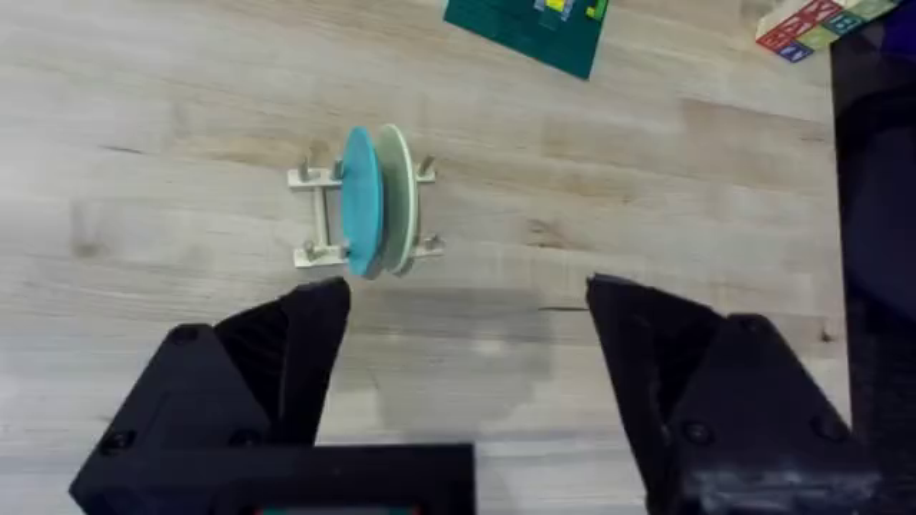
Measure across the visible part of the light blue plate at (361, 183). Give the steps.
Actual size ≈ 10.7 cm
Edges: (362, 128), (362, 275)
Apparent size = 275 − 128 = 147 px
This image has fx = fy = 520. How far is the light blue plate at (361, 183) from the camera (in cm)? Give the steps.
Distance = focal length × actual size / apparent size = 520 × 10.7 / 147 = 37.9 cm
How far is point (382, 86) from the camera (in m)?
0.487
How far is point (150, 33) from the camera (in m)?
0.443
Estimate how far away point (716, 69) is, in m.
0.588
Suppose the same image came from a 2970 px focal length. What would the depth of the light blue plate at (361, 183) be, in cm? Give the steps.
Distance = focal length × actual size / apparent size = 2970 × 10.7 / 147 = 216.2 cm
